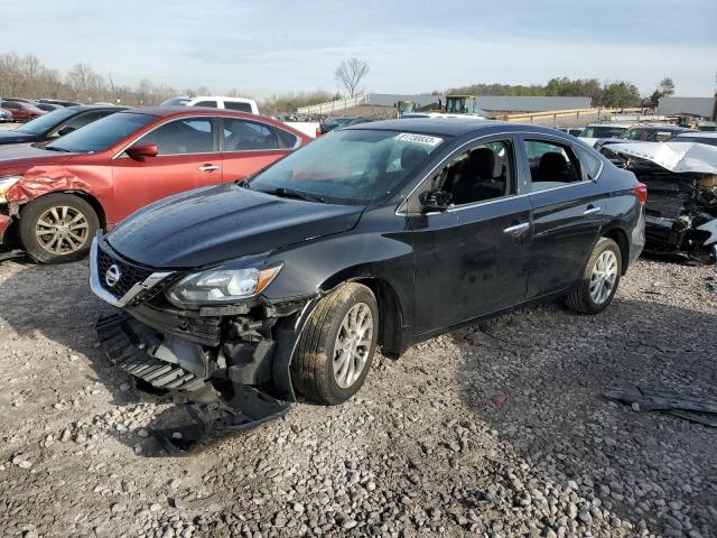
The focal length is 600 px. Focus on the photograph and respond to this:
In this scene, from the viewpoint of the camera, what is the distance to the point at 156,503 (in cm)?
264

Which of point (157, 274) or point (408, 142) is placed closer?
point (157, 274)

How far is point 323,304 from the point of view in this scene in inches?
129

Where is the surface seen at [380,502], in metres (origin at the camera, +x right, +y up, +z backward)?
(0.10, -1.07, -2.74)

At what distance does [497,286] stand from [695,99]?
251ft

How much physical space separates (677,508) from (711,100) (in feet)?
258

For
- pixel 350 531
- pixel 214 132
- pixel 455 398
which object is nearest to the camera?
pixel 350 531

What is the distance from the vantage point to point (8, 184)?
5.55m

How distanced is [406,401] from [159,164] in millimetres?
4158

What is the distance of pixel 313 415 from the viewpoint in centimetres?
345

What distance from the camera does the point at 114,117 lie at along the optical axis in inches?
275

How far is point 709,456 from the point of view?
10.6 ft

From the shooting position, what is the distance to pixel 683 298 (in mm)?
6129

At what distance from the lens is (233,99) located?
15430 millimetres

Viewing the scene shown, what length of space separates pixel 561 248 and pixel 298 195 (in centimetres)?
216

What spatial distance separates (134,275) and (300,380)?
3.54 ft

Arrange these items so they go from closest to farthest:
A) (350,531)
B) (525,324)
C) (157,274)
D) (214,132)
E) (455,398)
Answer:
(350,531), (157,274), (455,398), (525,324), (214,132)

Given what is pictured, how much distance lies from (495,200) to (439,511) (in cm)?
228

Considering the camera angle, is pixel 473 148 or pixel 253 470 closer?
pixel 253 470

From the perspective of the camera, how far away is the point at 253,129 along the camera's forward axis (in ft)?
24.0

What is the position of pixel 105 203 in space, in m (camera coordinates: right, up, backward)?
(-2.58, 0.67, -6.09)

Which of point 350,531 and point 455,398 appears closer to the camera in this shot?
point 350,531

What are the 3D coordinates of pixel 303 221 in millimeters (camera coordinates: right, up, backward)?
(-319, 274, -3428)
